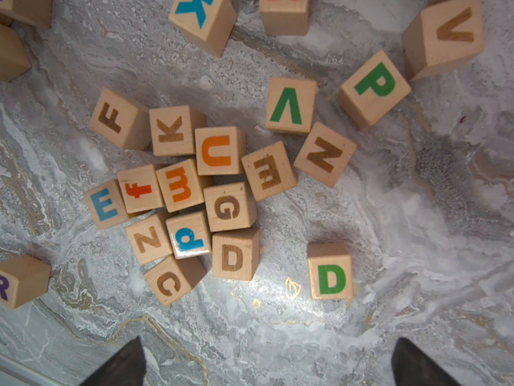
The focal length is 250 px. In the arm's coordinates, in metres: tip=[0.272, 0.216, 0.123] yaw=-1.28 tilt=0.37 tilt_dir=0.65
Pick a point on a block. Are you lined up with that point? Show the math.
Block: at (375, 88)
Going straight down, the gripper lands at: (284, 259)
Error right in the image: about 0.054 m
Error up in the image: about 0.111 m
Image right, in the arm's axes = (cos(yaw), sin(yaw)) = (cos(-1.28), sin(-1.28)) = (0.287, -0.958)
Image up, in the arm's axes = (-sin(yaw), cos(yaw)) = (0.958, 0.287)
Move = error right * image right + error up * image up = 0.054 * (0.287, -0.958) + 0.111 * (0.958, 0.287) = (0.122, -0.020) m
New position = tip + move = (0.272, 0.216) + (0.122, -0.020) = (0.394, 0.196) m
Length of the move = sqrt(0.122^2 + (-0.020)^2) = 0.124 m
Lined up (within 0.02 m)? 0.124 >= 0.02, so no
